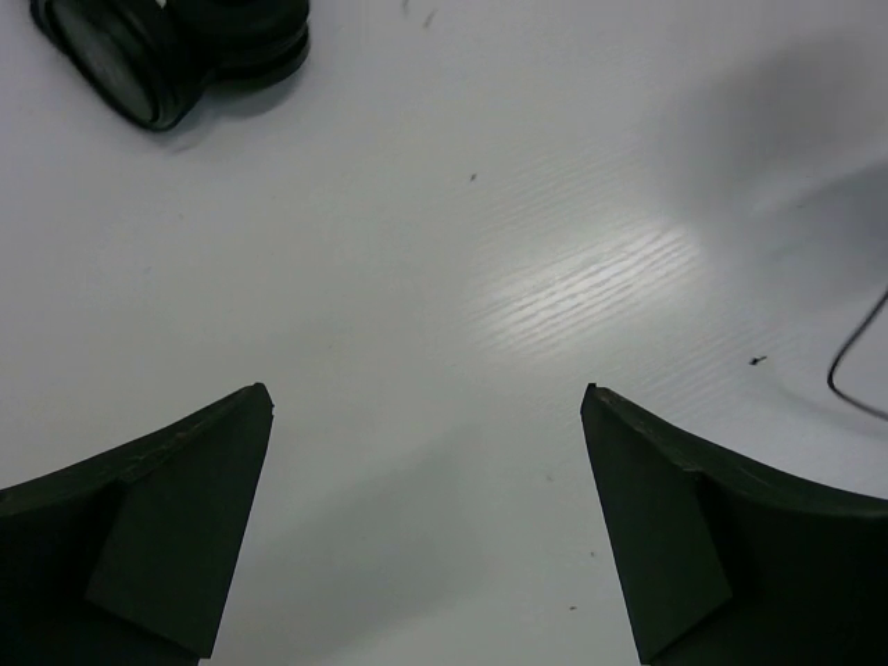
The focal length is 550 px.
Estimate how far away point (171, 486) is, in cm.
9.8
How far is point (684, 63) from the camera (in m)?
0.306
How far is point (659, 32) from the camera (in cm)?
30.7
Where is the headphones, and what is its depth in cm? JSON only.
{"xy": [149, 54], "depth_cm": 24.2}
